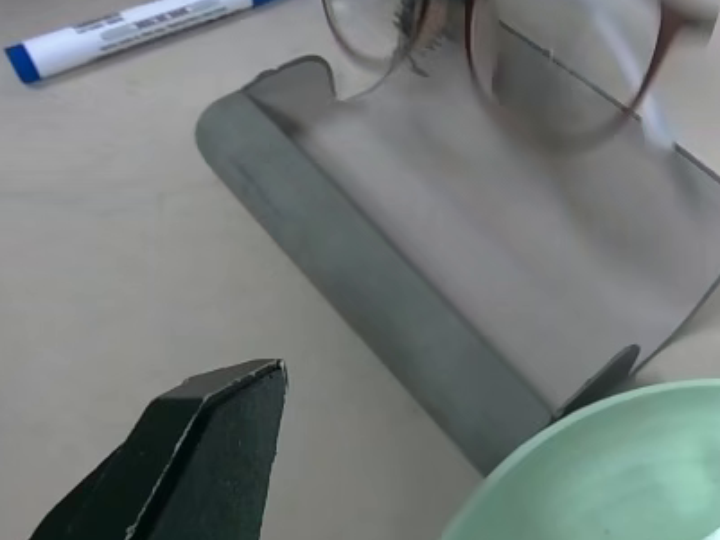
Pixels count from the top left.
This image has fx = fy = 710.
Compared with the point at column 92, row 56, is the point at column 99, row 490 farther from the camera? Reply YES or NO.
=> NO
Guess how far the point at column 131, row 454 is from the lens.
=> roughly 6.8 cm
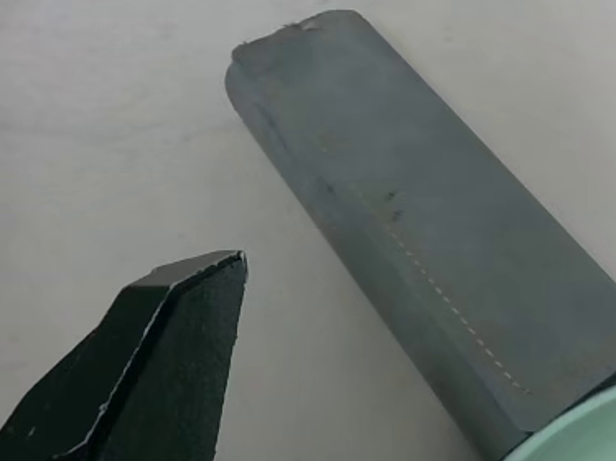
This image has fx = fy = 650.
Guess how far the point at column 185, row 397 is from the lens.
=> roughly 7.4 cm
